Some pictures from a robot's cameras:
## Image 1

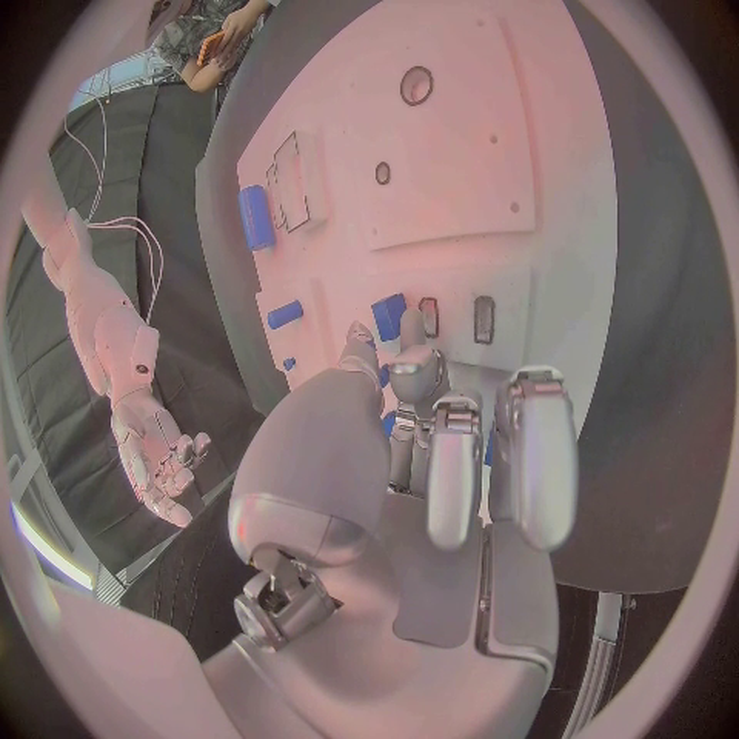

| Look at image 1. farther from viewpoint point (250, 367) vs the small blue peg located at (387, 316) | point (250, 367) |
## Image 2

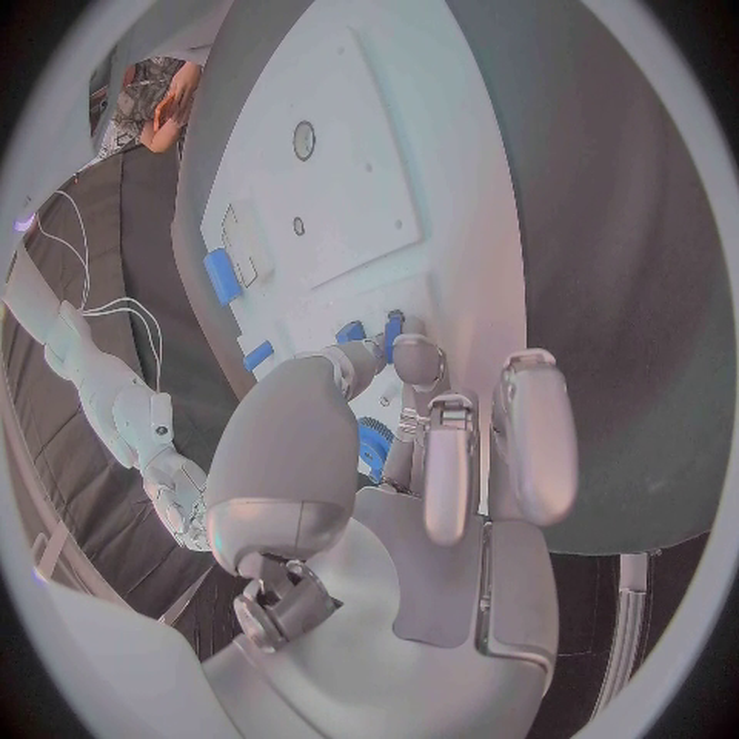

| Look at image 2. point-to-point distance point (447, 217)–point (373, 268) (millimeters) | 56 |
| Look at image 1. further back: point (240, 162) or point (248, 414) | point (248, 414) |
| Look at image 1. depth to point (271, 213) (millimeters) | 208 |
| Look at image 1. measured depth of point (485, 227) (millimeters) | 94 |
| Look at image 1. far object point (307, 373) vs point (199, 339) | point (199, 339) |
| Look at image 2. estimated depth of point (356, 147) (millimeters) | 92 |
